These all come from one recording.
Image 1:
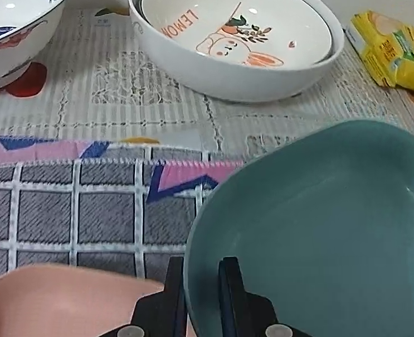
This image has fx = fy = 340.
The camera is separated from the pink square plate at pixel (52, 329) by 6.5 in.
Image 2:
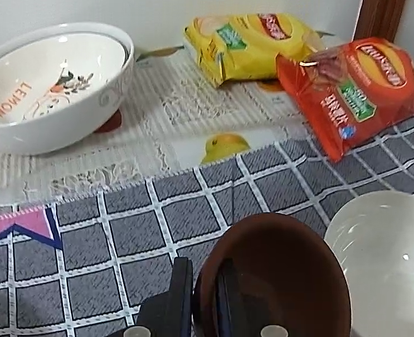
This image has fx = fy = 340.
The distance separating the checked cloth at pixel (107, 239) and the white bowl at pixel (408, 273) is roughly 8.9 in.
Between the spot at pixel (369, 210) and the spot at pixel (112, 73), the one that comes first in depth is the spot at pixel (369, 210).
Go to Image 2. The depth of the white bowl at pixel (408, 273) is 8.2 in.
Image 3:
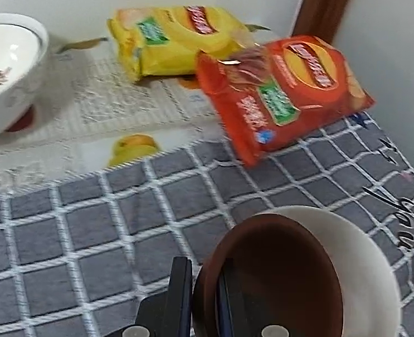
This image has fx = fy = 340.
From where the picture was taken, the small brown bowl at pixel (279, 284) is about 5.3 in away.
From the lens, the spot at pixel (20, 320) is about 7.4 in away.
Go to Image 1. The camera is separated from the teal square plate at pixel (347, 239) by 5.8 in.
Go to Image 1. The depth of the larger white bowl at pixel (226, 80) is 9.5 in.
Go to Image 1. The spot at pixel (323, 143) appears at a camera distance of 5.9 in.
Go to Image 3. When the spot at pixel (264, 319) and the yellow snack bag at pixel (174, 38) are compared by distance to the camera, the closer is the spot at pixel (264, 319).
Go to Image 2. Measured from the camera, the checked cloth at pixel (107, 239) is 9.7 in away.
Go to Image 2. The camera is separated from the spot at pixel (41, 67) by 14.5 in.
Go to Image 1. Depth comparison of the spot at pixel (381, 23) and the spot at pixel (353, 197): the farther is the spot at pixel (381, 23).
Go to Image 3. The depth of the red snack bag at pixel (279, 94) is 12.2 in.
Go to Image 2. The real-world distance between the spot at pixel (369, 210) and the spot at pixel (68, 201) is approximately 9.0 in.
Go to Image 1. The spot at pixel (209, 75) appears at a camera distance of 9.5 in.
